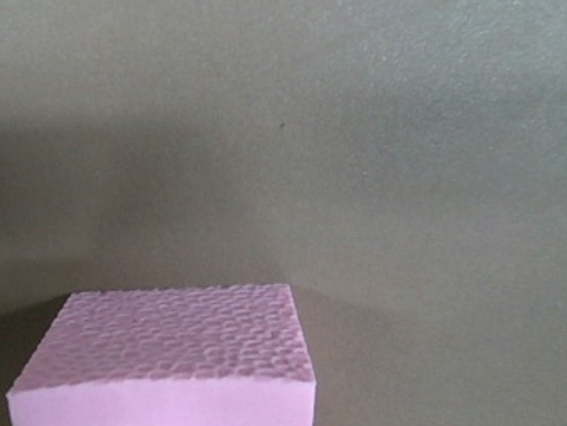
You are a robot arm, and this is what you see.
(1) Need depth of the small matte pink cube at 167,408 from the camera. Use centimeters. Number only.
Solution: 12.2
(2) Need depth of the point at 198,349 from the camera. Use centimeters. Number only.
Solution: 13.6
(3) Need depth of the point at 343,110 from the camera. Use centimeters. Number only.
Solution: 17.3
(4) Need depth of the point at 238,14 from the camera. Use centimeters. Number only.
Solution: 16.6
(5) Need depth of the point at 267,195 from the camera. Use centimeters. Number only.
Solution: 17.4
